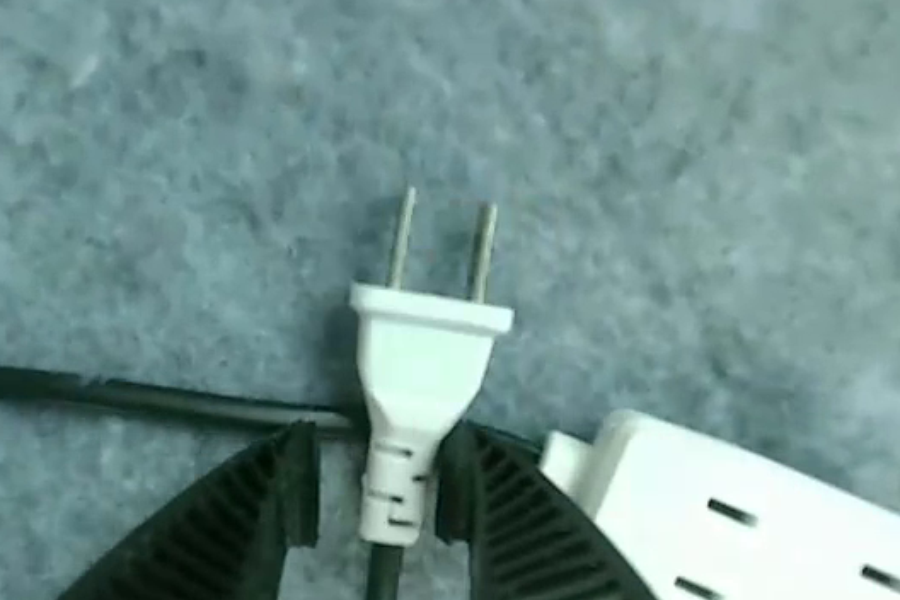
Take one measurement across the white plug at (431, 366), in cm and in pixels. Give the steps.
Actual span ≈ 1.8 cm
Edge pixels: (359, 369), (487, 364)
Apparent span = √((487 - 359)² + (369 - 364)²) = 128 px
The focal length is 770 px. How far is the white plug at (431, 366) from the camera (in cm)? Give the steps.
Depth = focal length · actual span / apparent span = 770 · 1.8 / 128 = 10.8 cm
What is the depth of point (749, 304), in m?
0.125
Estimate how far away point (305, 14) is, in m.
0.116
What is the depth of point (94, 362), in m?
0.117
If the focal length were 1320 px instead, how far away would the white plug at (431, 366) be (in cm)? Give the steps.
Depth = focal length · actual span / apparent span = 1320 · 1.8 / 128 = 18.6 cm
